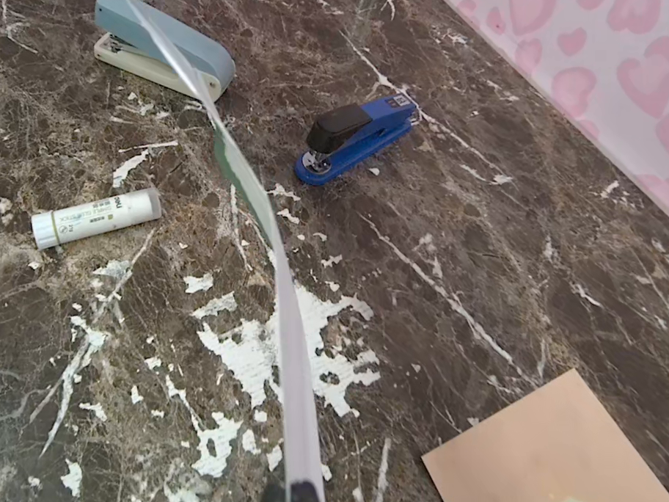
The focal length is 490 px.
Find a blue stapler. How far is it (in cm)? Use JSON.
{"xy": [351, 131], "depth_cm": 45.7}
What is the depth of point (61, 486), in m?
0.30
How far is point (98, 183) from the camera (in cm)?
44.0
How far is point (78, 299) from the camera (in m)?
0.37
